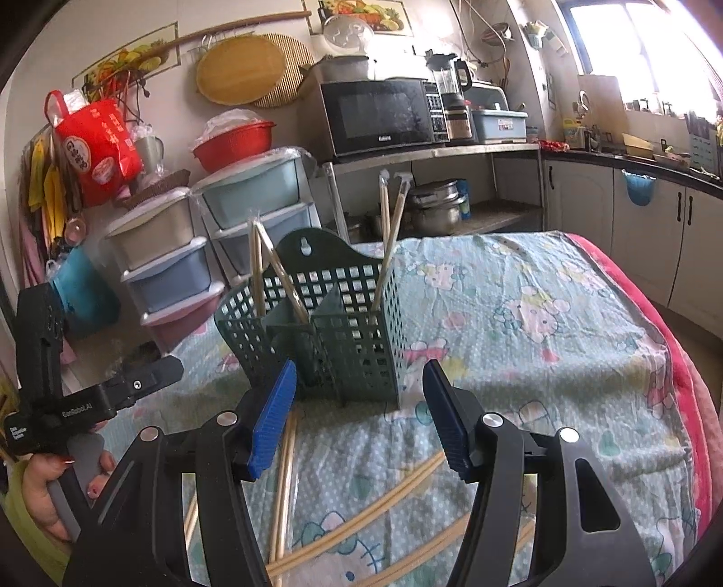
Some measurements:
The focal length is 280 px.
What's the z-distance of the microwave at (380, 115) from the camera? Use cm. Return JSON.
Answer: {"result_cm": 77.2}
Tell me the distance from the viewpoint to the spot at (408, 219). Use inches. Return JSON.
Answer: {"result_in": 43.0}
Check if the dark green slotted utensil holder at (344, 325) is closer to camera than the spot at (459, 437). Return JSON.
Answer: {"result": false}
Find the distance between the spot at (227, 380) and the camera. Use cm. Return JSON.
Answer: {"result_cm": 32.6}
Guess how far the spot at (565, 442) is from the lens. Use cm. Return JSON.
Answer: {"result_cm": 5.6}
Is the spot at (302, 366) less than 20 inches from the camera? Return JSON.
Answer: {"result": true}
